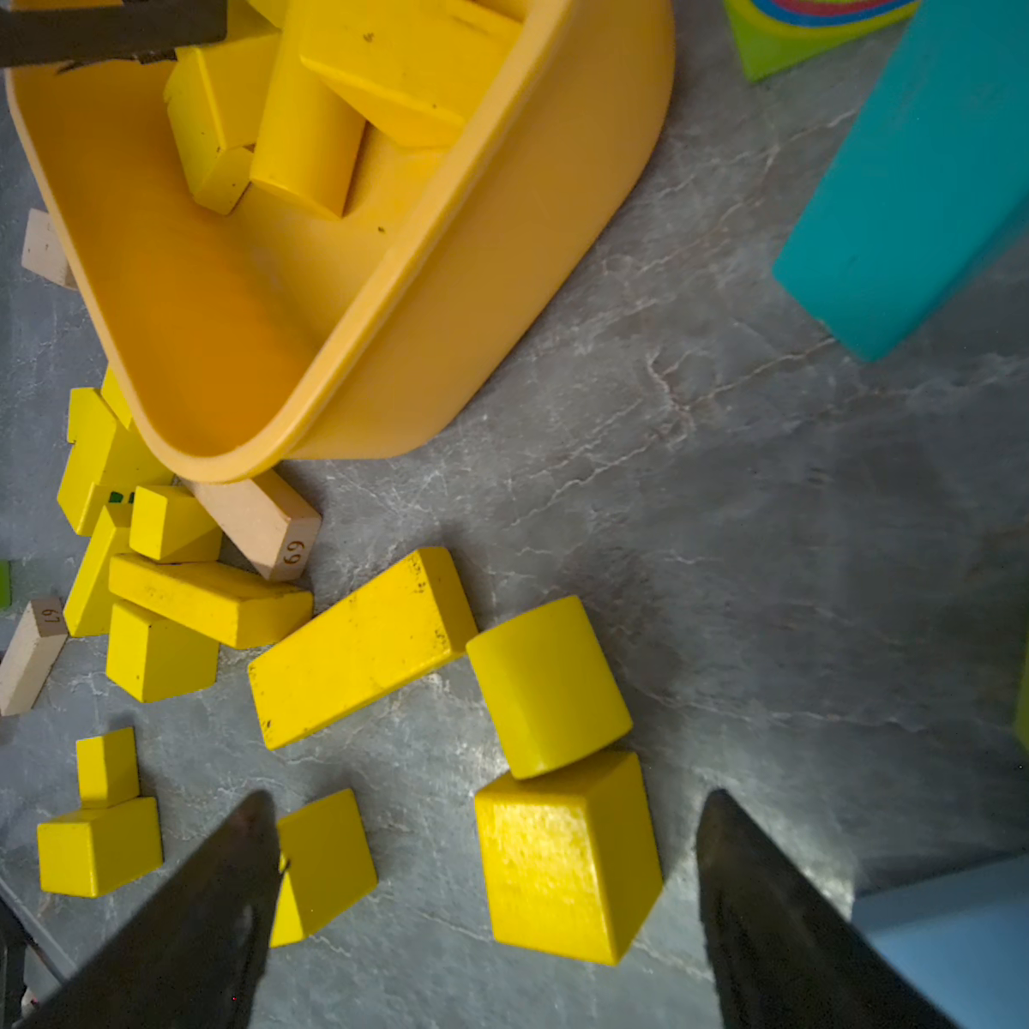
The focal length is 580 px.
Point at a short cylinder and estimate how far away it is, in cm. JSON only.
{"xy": [544, 687], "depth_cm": 12.6}
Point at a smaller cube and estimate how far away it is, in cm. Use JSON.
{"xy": [321, 864], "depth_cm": 17.6}
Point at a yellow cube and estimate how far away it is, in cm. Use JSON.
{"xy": [568, 856], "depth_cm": 11.8}
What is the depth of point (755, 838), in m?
0.085
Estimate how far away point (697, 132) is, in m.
0.137
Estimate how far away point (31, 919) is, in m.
0.350
